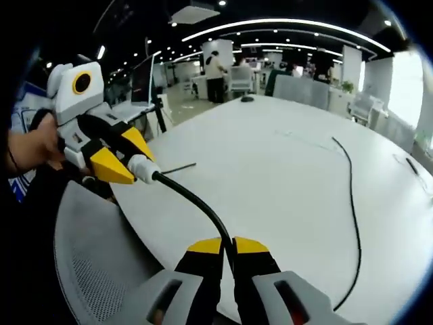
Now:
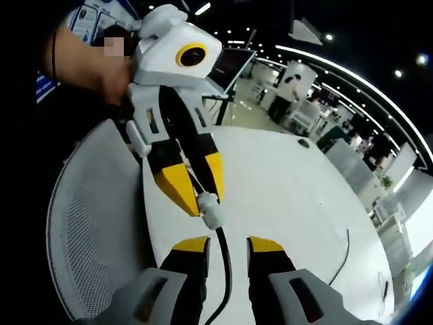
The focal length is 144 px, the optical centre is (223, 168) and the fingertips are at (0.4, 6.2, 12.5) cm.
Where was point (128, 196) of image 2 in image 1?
[119, 231]
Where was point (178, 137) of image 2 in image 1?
[100, 137]
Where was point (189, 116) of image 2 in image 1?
[102, 121]
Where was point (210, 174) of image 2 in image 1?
[131, 144]
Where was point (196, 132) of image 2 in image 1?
[110, 125]
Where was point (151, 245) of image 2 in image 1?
[157, 260]
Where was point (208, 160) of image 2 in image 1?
[125, 135]
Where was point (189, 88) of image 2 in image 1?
[96, 106]
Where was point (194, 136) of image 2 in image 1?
[109, 128]
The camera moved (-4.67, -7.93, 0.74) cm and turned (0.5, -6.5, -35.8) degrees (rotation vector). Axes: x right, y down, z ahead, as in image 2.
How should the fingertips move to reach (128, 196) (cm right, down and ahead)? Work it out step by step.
In image 1: (119, 231)
Lens distortion: too large to triangulate
Depth by eye ≈ 27.0 cm
Right of the camera ≈ -21.4 cm
Down from the camera ≈ 6.4 cm
From the fingertips = (right, down, depth) - fingertips = (-21.4, 6.4, 27.0) - (0.4, 6.2, 12.5) = (-21.8, 0.2, 14.5) cm
Between the fingers? no
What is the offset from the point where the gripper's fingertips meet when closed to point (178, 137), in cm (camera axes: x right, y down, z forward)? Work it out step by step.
In image 1: (100, 137)
Lens distortion: too large to triangulate
Depth by eye ≈ 14.5 cm
Right of the camera ≈ -4.7 cm
Down from the camera ≈ -3.3 cm
From the fingertips = (right, down, depth) - fingertips = (-4.7, -3.3, 14.5) - (0.4, 6.2, 12.5) = (-5.1, -9.5, 2.0) cm
Between the fingers? no
